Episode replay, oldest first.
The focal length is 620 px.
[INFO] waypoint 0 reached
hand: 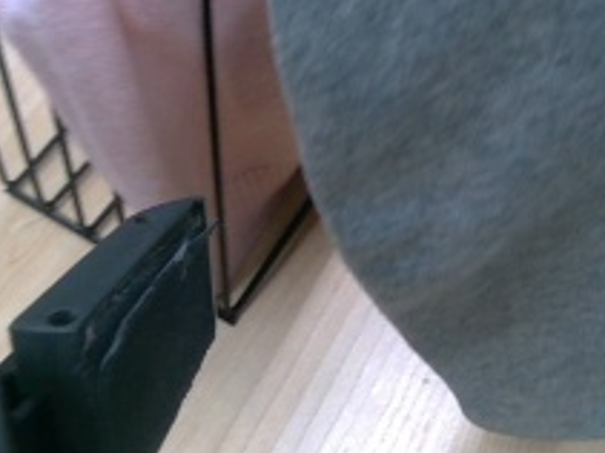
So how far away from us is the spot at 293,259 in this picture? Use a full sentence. The z-distance from the camera to the spot at 293,259 is 30.4 centimetres.
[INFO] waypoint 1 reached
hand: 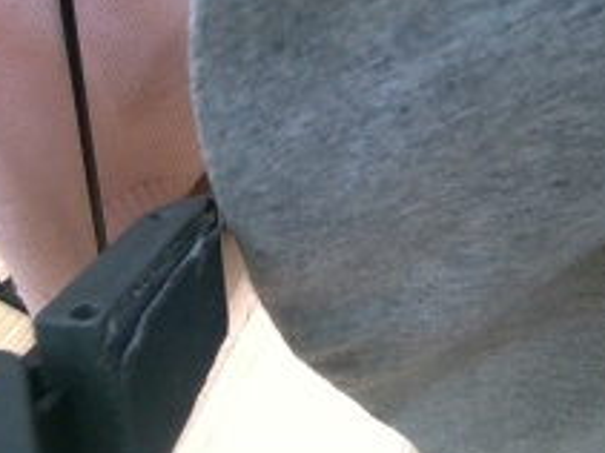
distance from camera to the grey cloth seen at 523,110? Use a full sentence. Looking through the camera, the grey cloth seen at 523,110 is about 8.2 centimetres away.
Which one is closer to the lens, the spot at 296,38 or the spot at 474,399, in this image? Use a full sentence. The nearer to the camera, of the spot at 296,38 and the spot at 474,399, is the spot at 296,38.
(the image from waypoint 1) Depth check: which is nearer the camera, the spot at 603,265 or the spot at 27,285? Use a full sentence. Comparing how far the spot at 603,265 and the spot at 27,285 are from the camera, the nearer is the spot at 603,265.
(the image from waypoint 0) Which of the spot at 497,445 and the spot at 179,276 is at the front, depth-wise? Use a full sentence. Between the spot at 497,445 and the spot at 179,276, the lens is nearest to the spot at 179,276.
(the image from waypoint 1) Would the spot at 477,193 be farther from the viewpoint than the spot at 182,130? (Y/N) N
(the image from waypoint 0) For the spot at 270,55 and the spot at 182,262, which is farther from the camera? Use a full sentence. Of the spot at 270,55 and the spot at 182,262, the one with the larger depth is the spot at 270,55.
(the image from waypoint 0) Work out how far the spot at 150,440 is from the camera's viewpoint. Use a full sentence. Seen from the camera, the spot at 150,440 lies at a depth of 8.2 centimetres.
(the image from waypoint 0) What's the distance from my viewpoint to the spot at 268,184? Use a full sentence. The distance between the lens and the spot at 268,184 is 27.6 centimetres.
